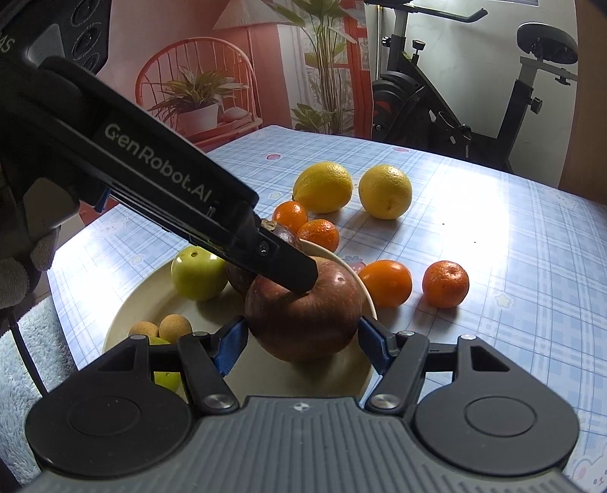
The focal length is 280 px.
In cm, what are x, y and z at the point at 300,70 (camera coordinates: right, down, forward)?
(0.3, -66.8, 90.2)

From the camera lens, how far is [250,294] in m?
0.133

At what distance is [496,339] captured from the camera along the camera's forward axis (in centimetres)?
16.6

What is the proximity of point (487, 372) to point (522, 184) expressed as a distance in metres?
0.415

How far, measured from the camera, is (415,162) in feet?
1.331

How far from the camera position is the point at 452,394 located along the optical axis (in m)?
0.055

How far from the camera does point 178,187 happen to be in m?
0.072

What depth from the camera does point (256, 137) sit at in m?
0.600

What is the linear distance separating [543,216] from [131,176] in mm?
407

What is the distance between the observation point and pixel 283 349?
124 mm

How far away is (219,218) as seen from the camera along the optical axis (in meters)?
0.084

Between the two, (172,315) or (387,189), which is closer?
(172,315)

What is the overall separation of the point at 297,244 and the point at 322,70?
1004mm

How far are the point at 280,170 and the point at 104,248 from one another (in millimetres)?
284

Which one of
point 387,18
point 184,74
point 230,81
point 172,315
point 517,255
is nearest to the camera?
point 172,315

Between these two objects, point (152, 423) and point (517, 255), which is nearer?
point (152, 423)

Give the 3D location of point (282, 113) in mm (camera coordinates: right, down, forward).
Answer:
(-63, -514, 971)
